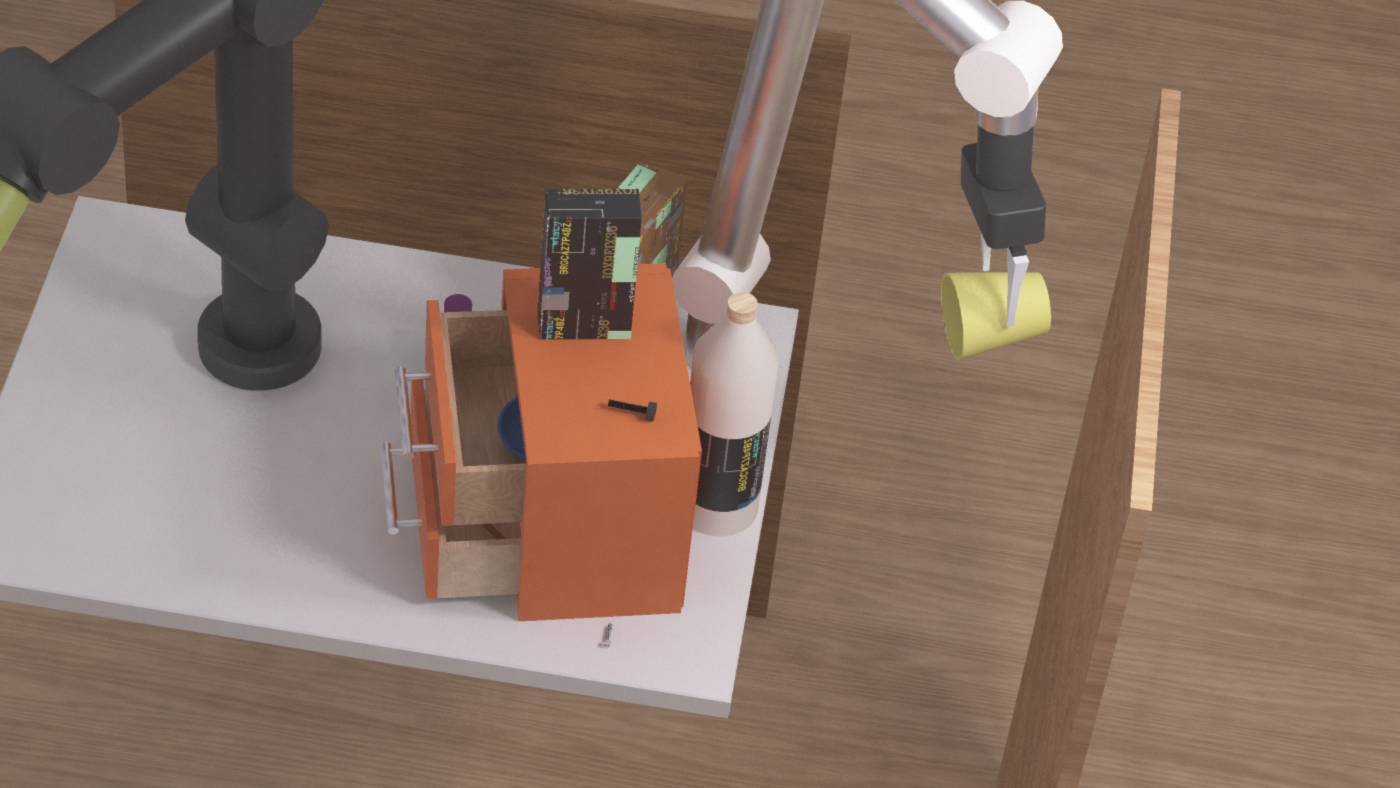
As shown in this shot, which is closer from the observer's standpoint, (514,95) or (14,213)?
(14,213)

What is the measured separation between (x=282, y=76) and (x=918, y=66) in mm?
2122

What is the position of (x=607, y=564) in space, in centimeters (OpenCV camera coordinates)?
(-9.4, 17.4, 347.3)

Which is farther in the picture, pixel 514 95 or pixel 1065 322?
pixel 1065 322

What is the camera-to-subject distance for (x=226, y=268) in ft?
11.917

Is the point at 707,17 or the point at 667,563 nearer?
the point at 667,563

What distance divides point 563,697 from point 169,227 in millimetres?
953

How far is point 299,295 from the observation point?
3770 millimetres

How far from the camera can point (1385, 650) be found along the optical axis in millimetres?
4656

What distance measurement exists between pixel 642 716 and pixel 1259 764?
0.818 meters

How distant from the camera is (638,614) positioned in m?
3.540

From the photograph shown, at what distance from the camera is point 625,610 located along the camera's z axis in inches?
139.06

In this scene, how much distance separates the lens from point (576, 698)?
14.736ft

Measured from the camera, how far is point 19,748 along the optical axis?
171.93 inches

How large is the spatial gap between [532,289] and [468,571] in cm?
29.7

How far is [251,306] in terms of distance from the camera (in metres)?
3.653

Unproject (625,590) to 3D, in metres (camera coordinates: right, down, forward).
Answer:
(-0.077, 0.202, 3.508)
